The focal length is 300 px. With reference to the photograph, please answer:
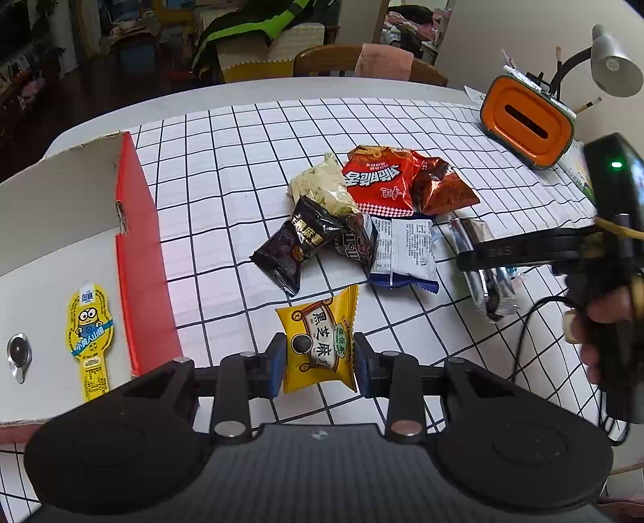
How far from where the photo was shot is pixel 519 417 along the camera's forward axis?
2.15 inches

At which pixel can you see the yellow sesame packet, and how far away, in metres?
(319,348), 0.143 metres

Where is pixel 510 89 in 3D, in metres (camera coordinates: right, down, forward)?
(0.356, -0.332, 0.403)

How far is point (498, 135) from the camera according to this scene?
47.6 centimetres

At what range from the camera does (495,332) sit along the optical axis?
0.851 ft

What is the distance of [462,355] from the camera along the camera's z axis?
24.3 centimetres

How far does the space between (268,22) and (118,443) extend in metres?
1.85

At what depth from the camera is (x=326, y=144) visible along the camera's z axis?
15.19 inches

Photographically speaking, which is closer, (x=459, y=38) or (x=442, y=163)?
(x=442, y=163)

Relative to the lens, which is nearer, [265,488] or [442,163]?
[265,488]

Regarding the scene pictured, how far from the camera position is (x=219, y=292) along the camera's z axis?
0.816 ft

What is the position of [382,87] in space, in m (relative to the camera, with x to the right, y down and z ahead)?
(0.133, -0.376, 0.538)

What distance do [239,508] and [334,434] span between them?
1.09 inches

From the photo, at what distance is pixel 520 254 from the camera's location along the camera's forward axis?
169 millimetres

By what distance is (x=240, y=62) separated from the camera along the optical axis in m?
1.48

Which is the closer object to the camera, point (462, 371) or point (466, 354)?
point (462, 371)

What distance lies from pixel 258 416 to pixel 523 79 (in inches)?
27.18

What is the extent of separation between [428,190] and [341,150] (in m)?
0.14
